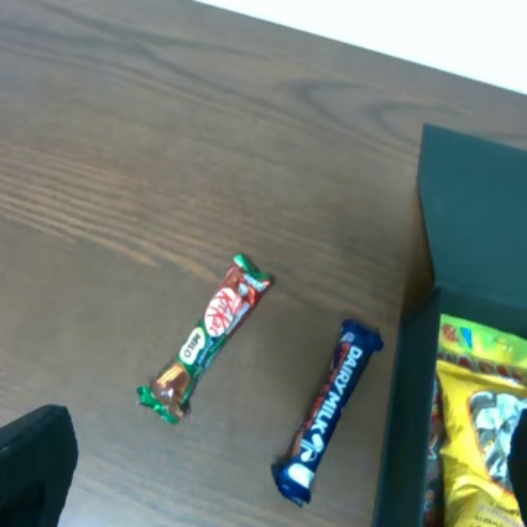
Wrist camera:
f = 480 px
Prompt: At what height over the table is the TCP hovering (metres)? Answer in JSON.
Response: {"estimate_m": 0.283}

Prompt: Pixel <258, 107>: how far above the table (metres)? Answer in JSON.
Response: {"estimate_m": 0.000}

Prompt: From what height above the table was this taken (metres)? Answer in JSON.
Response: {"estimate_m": 0.383}

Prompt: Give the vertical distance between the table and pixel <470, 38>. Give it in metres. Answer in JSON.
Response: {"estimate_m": 0.041}

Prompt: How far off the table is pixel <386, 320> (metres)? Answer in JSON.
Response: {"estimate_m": 0.000}

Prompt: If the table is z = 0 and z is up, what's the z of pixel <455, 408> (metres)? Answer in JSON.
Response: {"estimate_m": 0.065}

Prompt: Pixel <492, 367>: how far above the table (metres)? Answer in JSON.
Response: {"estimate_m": 0.027}

